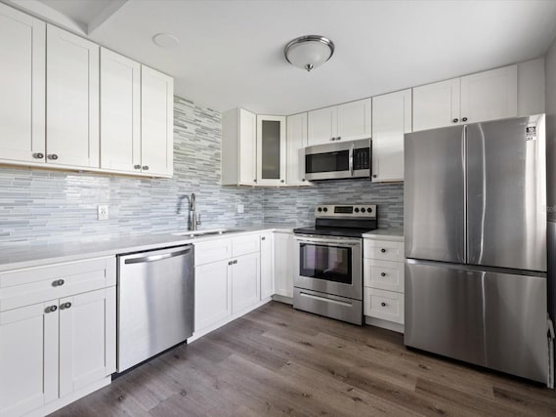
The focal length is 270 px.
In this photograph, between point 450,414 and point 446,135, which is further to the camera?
point 446,135

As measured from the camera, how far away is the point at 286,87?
2725 millimetres

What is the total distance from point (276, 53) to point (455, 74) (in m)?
1.64

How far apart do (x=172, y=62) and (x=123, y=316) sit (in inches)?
78.1

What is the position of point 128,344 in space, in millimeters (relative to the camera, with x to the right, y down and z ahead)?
(-1027, 930, 1825)

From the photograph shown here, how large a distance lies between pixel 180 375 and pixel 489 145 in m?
2.71

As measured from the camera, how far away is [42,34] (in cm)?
166

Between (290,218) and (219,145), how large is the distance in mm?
1407

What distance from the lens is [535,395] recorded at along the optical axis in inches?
70.5

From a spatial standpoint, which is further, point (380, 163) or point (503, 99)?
point (380, 163)

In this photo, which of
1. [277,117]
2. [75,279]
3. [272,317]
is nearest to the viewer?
[75,279]

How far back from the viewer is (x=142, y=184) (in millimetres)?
2540

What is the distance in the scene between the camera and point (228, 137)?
339 cm

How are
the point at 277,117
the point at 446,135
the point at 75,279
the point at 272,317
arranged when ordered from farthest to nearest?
the point at 277,117, the point at 272,317, the point at 446,135, the point at 75,279

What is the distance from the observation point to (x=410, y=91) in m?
2.76

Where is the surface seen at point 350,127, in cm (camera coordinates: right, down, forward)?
(81, -92, 313)

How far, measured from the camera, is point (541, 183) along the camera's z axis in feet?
6.08

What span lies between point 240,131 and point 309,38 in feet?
5.19

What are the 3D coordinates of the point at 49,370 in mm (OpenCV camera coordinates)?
(-1262, 894, 1450)

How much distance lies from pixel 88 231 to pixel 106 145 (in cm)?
72

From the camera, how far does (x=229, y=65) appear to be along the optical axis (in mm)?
2273

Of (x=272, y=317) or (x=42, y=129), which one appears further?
(x=272, y=317)

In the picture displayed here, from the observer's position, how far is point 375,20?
1723mm
